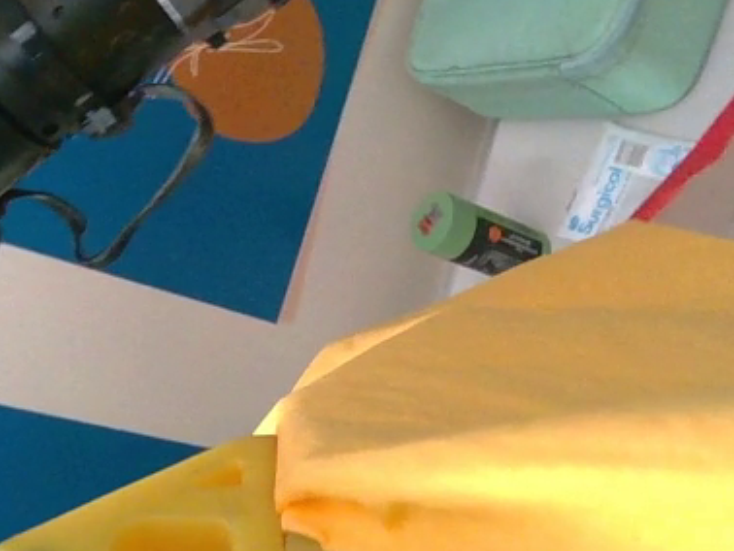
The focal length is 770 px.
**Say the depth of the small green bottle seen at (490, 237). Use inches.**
23.6 in

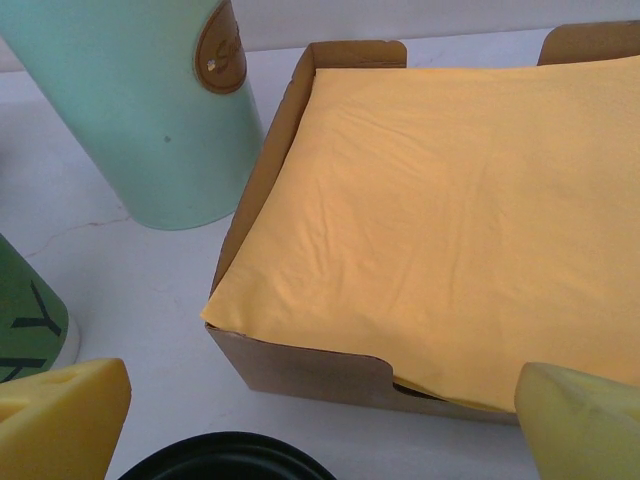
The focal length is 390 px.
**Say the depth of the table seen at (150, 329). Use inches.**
7.8 in

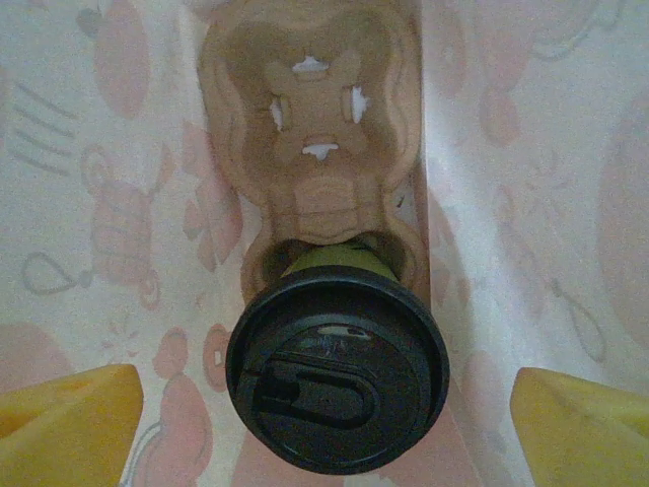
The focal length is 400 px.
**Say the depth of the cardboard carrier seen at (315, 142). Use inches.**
9.3 in

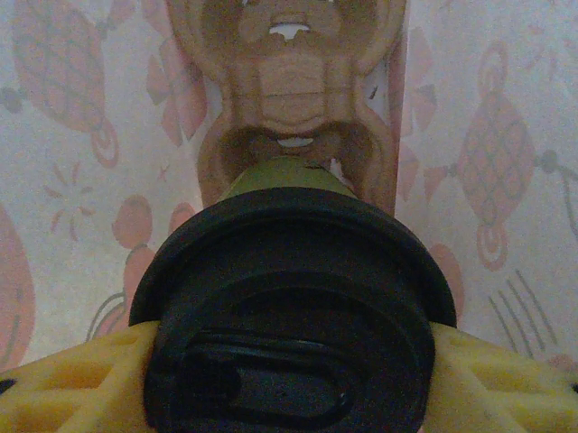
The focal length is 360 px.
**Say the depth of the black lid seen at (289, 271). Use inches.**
2.7 in

